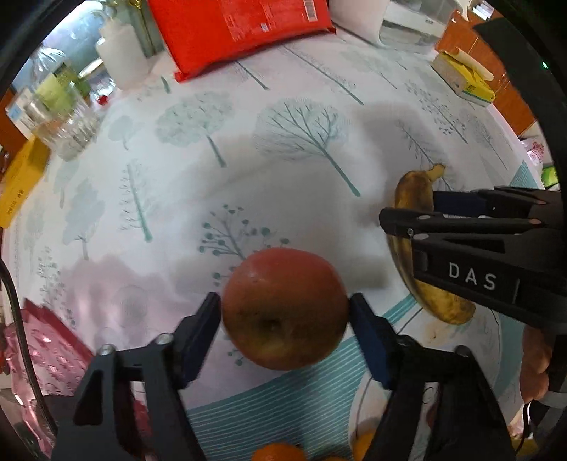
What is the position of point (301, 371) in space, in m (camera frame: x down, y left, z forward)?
(0.088, -0.013, 0.128)

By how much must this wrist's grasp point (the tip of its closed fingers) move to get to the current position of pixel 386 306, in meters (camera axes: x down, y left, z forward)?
(0.013, -0.076, 0.011)

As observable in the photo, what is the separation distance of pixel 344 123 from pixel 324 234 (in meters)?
0.12

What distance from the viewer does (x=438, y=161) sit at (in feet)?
0.60

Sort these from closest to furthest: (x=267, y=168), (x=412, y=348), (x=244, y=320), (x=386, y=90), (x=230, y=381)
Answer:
(x=412, y=348), (x=244, y=320), (x=230, y=381), (x=267, y=168), (x=386, y=90)

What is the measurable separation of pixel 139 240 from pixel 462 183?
327mm

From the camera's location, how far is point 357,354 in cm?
13.2

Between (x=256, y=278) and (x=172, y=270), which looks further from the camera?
(x=172, y=270)

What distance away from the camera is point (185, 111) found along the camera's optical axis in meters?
0.19

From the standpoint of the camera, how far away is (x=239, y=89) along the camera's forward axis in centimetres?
19.8

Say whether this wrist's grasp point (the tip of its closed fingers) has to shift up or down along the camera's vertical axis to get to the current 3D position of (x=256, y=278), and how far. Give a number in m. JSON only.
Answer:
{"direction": "up", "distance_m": 0.019}

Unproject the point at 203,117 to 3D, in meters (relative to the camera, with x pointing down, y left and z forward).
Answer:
(-0.124, 0.080, 0.184)

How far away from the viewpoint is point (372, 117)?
192 millimetres

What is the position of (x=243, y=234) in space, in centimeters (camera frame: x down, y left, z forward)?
(-0.4, 2.7, 15.3)

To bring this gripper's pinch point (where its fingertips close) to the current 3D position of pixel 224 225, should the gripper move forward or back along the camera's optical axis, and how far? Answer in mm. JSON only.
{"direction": "forward", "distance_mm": 23}

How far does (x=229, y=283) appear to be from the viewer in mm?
96

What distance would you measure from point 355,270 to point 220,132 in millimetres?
164

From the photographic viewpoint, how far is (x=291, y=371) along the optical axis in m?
0.13

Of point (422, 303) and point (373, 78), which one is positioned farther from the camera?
point (373, 78)

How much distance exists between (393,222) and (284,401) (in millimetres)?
142

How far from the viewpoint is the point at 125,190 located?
0.16 m

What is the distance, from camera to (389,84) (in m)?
0.22

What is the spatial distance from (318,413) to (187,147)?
0.798 feet

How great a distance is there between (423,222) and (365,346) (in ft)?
0.21

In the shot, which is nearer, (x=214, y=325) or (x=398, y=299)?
(x=214, y=325)

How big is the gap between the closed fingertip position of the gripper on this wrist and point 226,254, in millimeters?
49

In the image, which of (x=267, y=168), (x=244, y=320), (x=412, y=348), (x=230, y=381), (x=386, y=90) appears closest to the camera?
(x=412, y=348)
